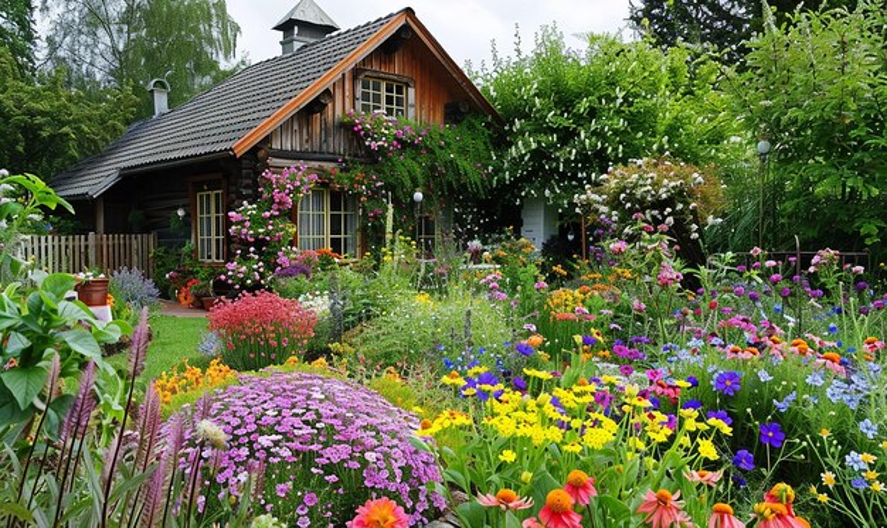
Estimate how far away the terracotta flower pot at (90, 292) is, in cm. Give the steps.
Edge pixels: (75, 290), (108, 290)
Actual span ≈ 33.8 cm
Apparent span = 108 - 75 = 33 px
Focal length ≈ 680 px
Depth = focal length × actual span / apparent span = 680 × 33.8 / 33 = 696.5 cm
